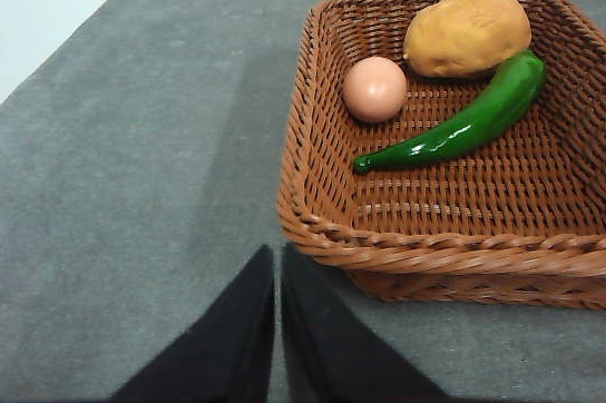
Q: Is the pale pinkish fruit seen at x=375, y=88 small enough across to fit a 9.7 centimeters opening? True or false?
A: True
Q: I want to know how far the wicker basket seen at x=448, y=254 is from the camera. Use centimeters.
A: It's 19.0 centimeters away.
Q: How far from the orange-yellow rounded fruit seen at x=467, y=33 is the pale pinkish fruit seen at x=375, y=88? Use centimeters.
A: I'd say 8.0 centimeters.
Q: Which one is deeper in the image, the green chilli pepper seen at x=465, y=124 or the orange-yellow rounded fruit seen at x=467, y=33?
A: My answer is the orange-yellow rounded fruit.
